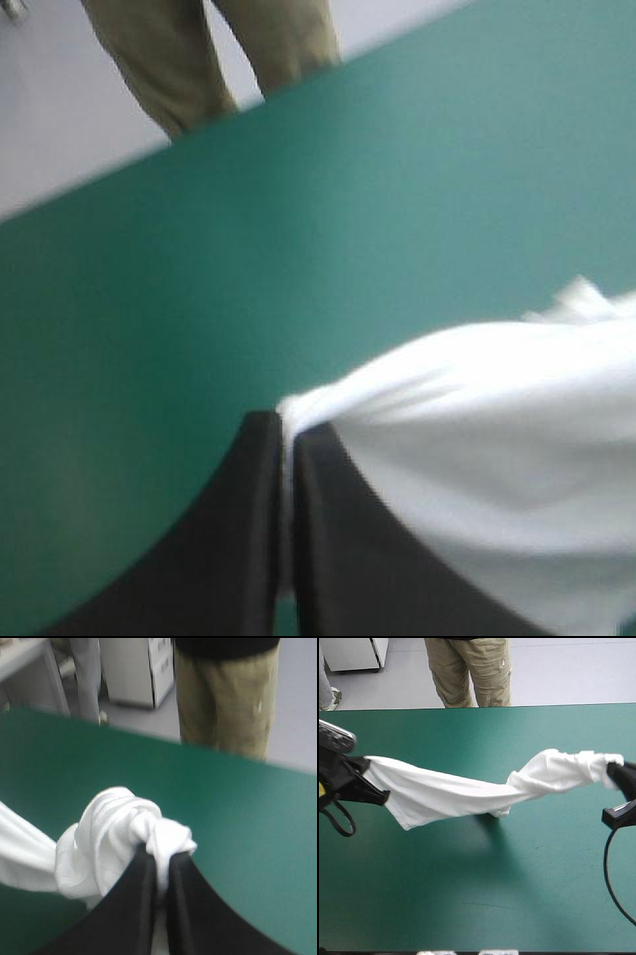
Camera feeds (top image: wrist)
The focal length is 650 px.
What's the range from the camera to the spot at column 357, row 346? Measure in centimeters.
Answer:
approximately 51.1 centimeters
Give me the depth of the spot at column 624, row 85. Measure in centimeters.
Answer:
approximately 58.3 centimeters
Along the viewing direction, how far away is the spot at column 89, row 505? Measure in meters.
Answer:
approximately 0.491 meters
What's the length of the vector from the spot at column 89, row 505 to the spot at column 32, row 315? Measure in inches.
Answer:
approximately 7.8 inches
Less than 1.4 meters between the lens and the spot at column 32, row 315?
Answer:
yes
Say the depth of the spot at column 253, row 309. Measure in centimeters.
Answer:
approximately 54.9 centimeters
